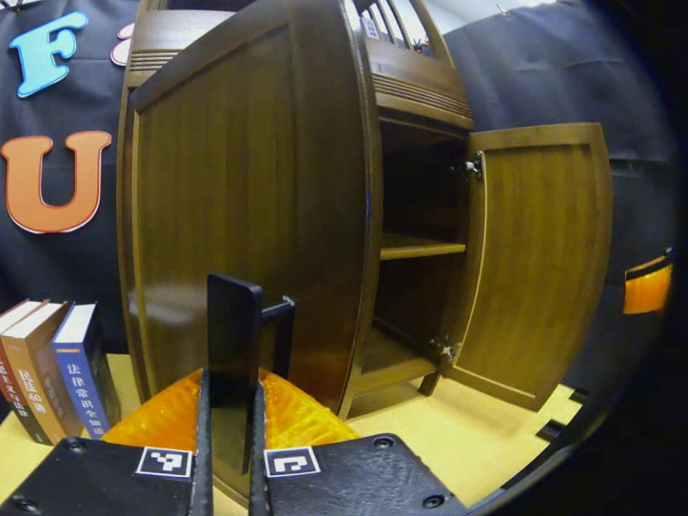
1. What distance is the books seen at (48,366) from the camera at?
24.7 cm
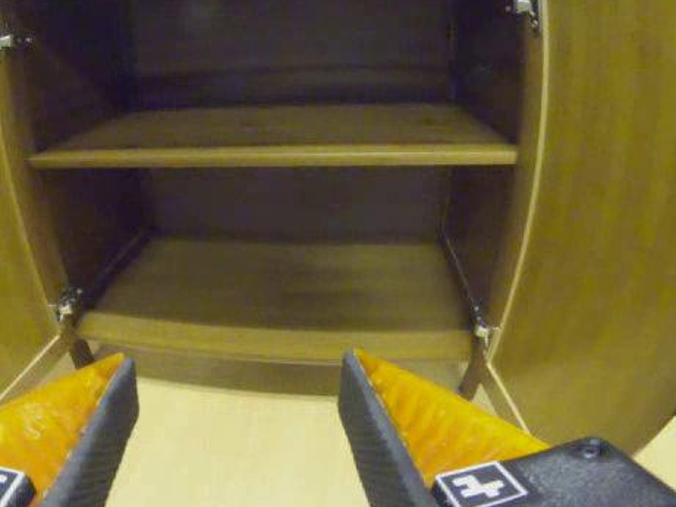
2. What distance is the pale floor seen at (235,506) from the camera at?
45.1 cm
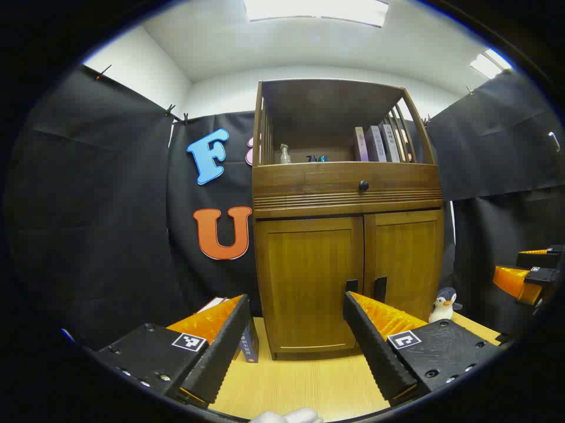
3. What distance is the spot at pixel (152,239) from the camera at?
79.3 cm
